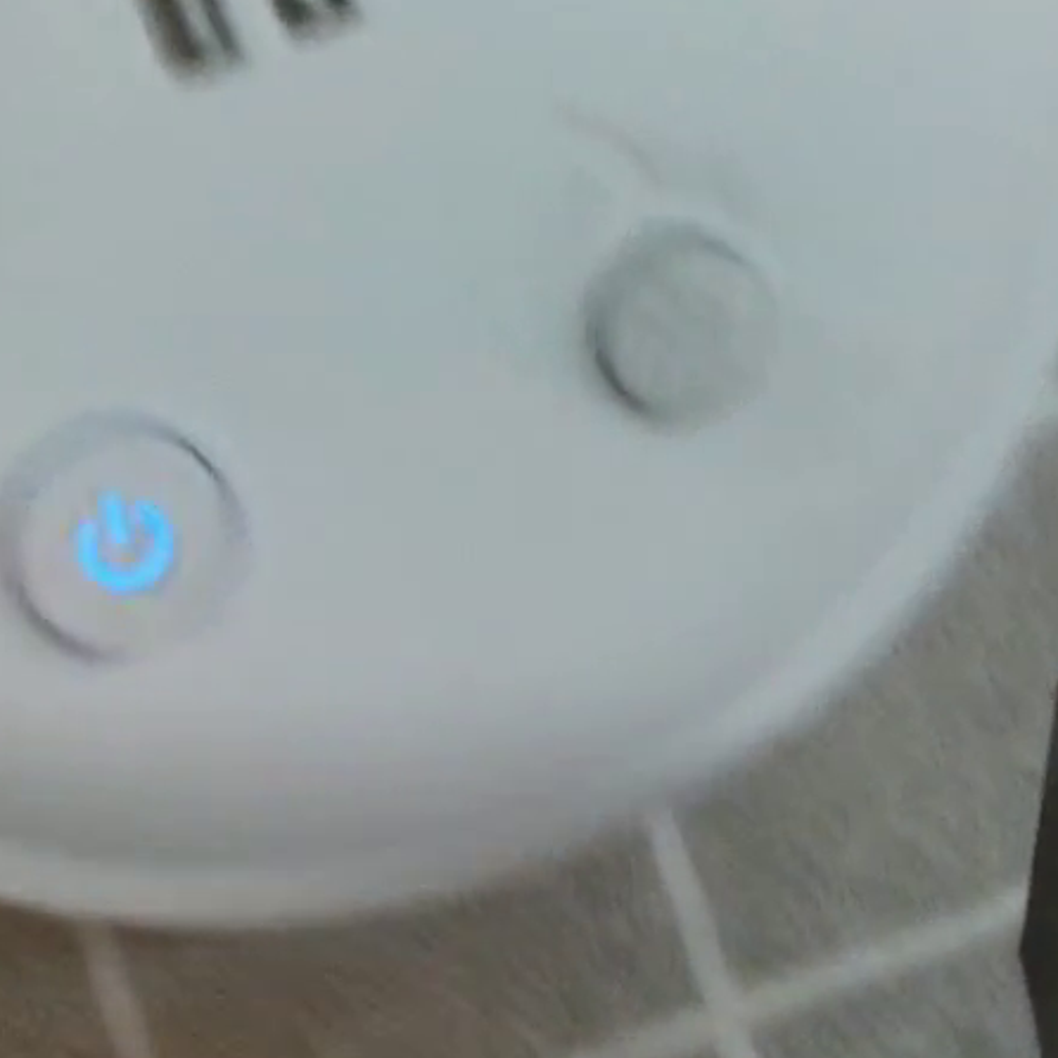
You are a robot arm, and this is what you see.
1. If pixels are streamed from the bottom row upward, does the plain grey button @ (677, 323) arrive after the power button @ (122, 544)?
yes
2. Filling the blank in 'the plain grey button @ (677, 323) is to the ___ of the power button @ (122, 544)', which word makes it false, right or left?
left
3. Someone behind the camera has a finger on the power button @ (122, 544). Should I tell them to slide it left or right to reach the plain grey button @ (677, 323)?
right
